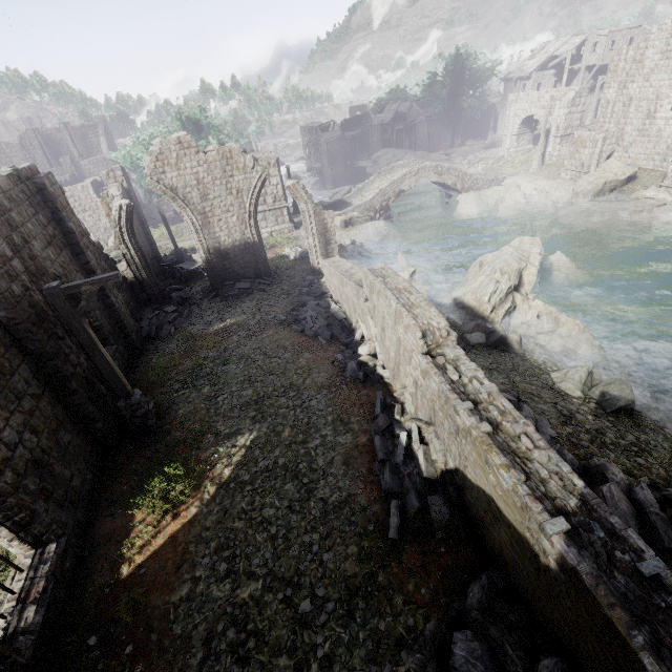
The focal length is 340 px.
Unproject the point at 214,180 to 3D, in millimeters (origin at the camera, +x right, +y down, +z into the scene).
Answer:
(-5860, -7534, 16234)

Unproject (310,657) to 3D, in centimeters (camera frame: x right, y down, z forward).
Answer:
(-39, 490, 512)

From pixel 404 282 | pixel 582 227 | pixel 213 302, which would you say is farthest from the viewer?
pixel 582 227

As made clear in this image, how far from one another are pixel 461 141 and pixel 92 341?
67.6 m

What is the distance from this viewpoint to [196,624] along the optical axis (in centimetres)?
575

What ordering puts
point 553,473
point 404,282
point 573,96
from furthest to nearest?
point 573,96 → point 404,282 → point 553,473

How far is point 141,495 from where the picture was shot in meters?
7.87

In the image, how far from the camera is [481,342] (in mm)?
12758

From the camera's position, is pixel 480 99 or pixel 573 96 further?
pixel 480 99

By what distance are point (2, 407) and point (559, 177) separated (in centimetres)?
4187

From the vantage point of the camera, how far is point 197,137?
163 feet

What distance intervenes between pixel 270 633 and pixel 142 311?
15.8m

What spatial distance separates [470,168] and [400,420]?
43.5m

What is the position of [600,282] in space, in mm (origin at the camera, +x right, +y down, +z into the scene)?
(15215, -3055, 19359)

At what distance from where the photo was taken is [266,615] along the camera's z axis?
223 inches

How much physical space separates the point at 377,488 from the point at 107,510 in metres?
6.41

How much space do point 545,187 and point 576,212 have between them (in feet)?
25.3

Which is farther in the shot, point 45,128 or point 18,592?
point 45,128

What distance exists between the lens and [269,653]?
525cm

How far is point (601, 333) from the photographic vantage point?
50.5 ft

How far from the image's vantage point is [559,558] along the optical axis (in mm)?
3838

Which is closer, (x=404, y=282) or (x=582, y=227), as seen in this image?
(x=404, y=282)

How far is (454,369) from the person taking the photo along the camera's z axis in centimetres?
646
